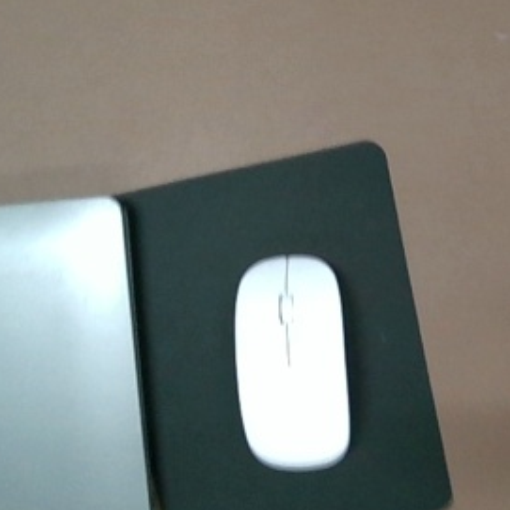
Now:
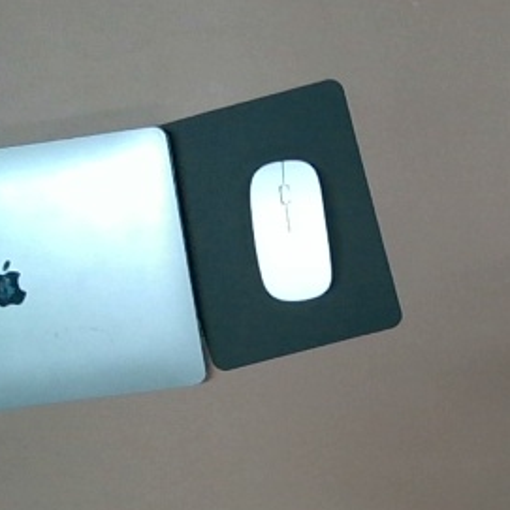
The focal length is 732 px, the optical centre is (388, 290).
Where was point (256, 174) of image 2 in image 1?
[248, 274]
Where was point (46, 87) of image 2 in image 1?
out of view
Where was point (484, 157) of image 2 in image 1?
out of view
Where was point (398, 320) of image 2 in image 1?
[445, 503]
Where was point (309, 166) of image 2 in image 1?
[326, 267]
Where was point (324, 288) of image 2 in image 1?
[337, 451]
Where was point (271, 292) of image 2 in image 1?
[258, 451]
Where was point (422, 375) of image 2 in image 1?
out of view
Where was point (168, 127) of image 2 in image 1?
[127, 198]
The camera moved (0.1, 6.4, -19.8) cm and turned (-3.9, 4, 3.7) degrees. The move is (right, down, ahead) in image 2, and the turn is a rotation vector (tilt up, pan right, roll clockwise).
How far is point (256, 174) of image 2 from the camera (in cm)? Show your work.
Same point in image 1: (248, 274)
Lens distortion: small
Corrected for the turn = (248, 274) rotated by (3.9, -4, -3.7) degrees = (191, 234)
Parallax in x = 191 − 256 = -65 px
Pixels from centre = 191 − 388 = -197 px
Depth = (focal length × move right − pixels from centre × move ahead) ÷ parallax = (732 × 0.1 − (-197) × (-19.8)) ÷ (-65) = (73.2 − 3900.6) ÷ (-65) = -3827.4 ÷ (-65) = 58.9 cm
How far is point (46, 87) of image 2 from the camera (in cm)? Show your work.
Same point in image 1: out of view, so can't triangulate
Depth ≈ 58.4 cm
